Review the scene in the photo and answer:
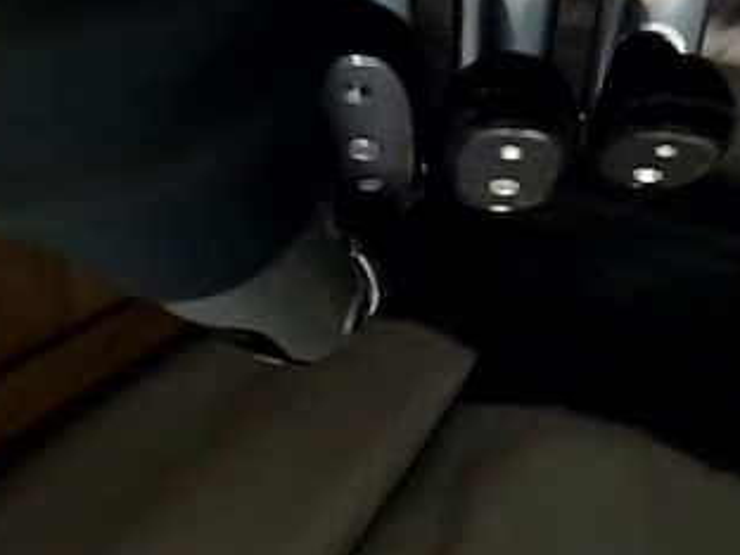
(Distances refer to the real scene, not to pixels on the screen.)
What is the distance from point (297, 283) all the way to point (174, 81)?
0.176 feet

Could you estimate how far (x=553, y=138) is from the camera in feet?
0.337

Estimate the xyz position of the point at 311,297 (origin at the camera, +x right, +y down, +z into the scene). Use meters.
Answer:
(-0.010, 0.004, 0.126)

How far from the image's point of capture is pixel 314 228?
4.64 inches

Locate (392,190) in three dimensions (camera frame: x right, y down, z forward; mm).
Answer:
(4, -14, 116)

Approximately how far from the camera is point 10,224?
9.2 cm

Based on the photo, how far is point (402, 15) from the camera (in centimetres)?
9.0

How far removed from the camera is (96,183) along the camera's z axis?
0.274 feet

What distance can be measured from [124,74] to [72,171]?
1.7cm

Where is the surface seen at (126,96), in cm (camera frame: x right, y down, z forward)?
(-2.3, -1.8, 7.3)

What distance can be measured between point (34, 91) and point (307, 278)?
0.058 meters

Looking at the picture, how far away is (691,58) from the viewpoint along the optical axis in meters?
0.103

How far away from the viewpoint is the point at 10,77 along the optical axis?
0.070 meters

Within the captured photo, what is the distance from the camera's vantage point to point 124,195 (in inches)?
3.37

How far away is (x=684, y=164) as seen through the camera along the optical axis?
0.107m
